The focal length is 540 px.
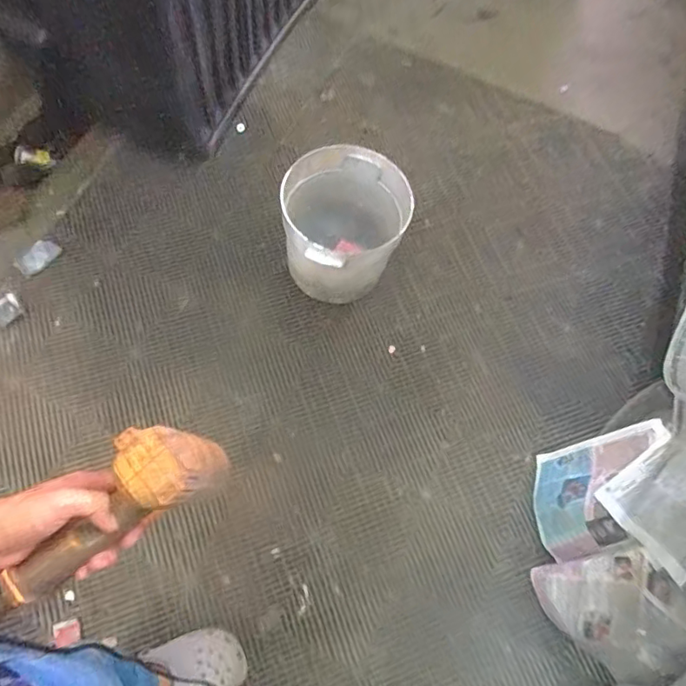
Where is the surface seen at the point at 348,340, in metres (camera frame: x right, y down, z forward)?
(0.013, -0.007, 1.442)

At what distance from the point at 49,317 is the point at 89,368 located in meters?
0.17

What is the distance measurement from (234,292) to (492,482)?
0.83 meters

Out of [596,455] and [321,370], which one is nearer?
[596,455]

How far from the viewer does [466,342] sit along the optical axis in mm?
1470

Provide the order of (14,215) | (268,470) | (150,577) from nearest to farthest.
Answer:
(150,577)
(268,470)
(14,215)

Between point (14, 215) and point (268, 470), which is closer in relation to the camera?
point (268, 470)

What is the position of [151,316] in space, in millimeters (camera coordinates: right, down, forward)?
(-510, -70, 1429)

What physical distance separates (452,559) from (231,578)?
49.6cm

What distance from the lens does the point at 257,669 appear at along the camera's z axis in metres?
1.12

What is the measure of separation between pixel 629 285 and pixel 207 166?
1282 millimetres

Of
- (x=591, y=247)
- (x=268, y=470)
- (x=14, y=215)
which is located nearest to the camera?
(x=268, y=470)

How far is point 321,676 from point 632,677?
585 millimetres

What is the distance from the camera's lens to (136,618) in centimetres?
113.3

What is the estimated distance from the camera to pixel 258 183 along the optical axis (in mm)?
1574

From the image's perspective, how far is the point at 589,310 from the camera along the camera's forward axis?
156.1cm

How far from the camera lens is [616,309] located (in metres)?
1.57

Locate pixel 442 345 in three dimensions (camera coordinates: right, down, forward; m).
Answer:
(0.262, 0.007, 1.450)

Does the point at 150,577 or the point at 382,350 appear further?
the point at 382,350

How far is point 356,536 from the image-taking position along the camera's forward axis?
126.4cm

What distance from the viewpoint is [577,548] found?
1194 millimetres

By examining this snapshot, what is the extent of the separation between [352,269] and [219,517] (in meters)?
0.65

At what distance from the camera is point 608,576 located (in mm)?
997
